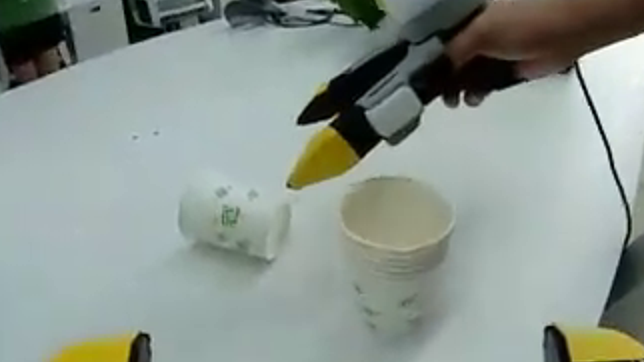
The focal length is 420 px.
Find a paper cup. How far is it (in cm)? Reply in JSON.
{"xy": [225, 213], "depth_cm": 35.0}
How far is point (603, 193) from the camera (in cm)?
43.4
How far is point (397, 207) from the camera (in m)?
0.278
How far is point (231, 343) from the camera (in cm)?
28.9
